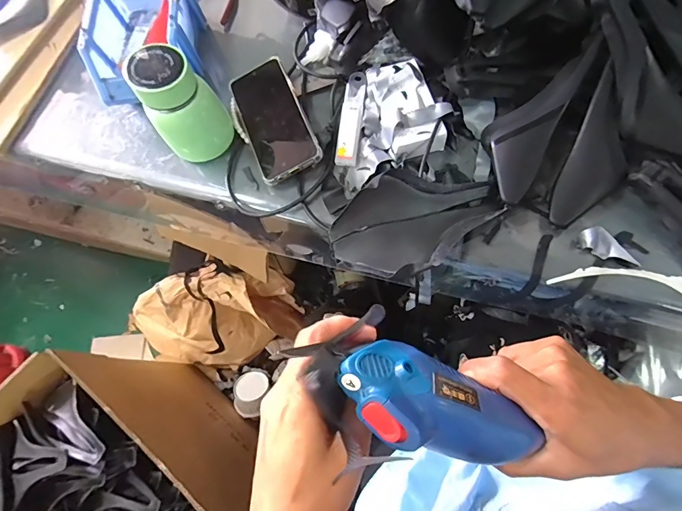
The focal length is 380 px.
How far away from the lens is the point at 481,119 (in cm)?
47.2

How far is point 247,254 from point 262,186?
0.434 metres

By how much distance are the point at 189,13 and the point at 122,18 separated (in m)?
0.104

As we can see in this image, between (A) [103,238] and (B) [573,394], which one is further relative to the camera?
(A) [103,238]

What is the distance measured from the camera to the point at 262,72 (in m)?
0.511

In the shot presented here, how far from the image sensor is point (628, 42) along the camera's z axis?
379mm

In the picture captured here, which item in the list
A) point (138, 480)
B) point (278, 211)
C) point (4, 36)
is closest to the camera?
point (278, 211)

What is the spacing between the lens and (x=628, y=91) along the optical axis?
0.397 m

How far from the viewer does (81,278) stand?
145.1cm

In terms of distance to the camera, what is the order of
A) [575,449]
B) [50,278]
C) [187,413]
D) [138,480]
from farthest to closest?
[50,278] → [187,413] → [138,480] → [575,449]

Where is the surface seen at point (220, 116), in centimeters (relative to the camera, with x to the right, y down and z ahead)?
(-14.7, -17.1, 48.2)

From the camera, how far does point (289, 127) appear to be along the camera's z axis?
18.68 inches

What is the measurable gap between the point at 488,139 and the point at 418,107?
3.62 inches

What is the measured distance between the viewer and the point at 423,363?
201mm

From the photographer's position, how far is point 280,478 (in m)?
0.197

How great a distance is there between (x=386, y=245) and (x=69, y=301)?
1.447 meters

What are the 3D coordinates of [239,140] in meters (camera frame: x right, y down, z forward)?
(-0.130, -0.150, 0.507)

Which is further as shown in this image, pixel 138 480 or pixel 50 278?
pixel 50 278

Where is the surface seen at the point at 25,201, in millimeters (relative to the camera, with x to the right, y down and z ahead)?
(-1008, -173, 1302)

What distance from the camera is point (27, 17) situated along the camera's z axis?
596 millimetres

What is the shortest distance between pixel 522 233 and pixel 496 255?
0.147 ft

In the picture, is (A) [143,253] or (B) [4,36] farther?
(A) [143,253]

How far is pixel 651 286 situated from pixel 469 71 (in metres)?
0.318
